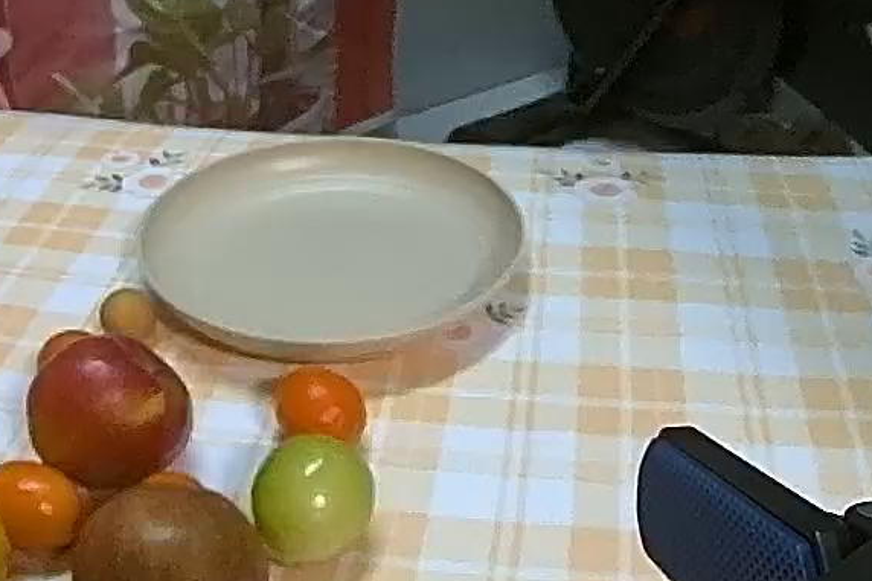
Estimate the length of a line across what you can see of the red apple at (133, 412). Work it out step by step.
Physical size ≈ 6.5 cm
Opposite edges: (26, 412), (192, 412)
Size in the image = 192 − 26 = 166 px
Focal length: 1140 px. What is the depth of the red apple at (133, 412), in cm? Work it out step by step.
Distance from the camera = focal length × physical size / size in the image = 1140 × 6.5 / 166 = 44.6 cm
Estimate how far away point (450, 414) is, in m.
0.480
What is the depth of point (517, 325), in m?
0.533
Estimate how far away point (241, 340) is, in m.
0.505
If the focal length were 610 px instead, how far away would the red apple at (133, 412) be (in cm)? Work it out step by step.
Distance from the camera = focal length × physical size / size in the image = 610 × 6.5 / 166 = 23.9 cm
